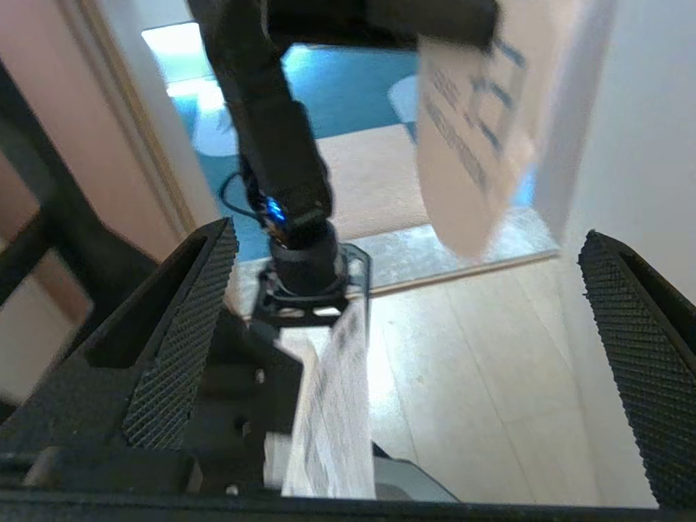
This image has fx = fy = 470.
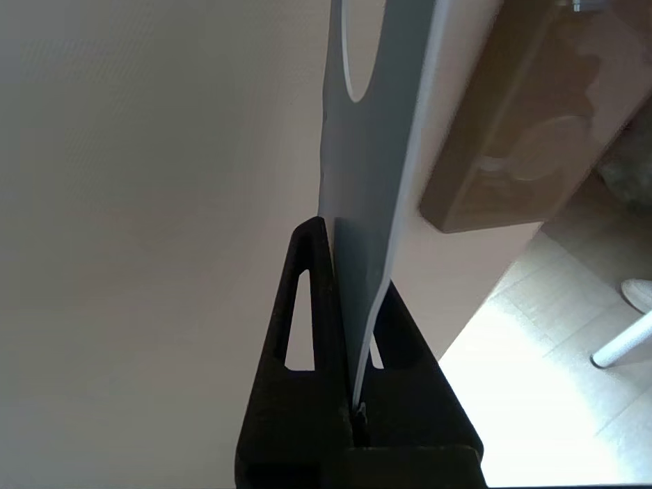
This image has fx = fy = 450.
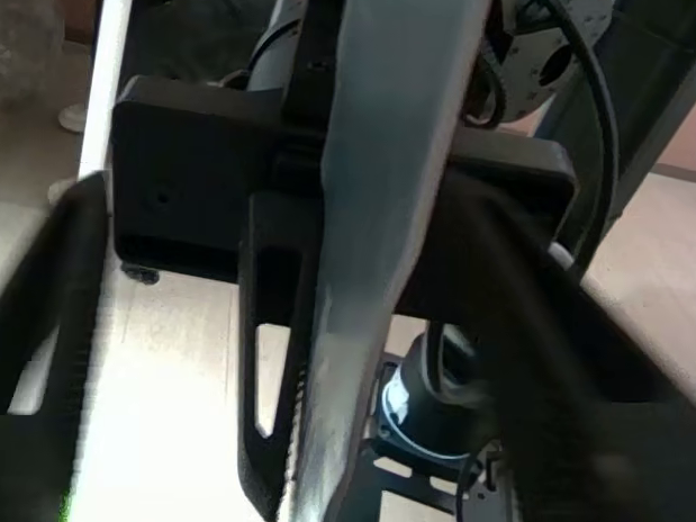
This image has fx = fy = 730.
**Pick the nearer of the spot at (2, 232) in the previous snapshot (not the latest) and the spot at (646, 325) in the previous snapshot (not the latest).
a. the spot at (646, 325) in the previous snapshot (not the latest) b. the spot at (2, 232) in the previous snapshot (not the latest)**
b.

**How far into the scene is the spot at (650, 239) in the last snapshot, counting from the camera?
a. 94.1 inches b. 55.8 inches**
a.

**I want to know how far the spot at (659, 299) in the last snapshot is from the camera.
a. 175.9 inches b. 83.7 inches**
b.

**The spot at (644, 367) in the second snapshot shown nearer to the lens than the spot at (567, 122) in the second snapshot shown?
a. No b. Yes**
a.

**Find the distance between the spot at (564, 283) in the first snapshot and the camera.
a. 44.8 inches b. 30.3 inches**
a.

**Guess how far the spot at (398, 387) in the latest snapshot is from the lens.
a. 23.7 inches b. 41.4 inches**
a.

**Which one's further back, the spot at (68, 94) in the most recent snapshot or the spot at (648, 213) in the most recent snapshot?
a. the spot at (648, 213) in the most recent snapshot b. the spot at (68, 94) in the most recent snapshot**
a.

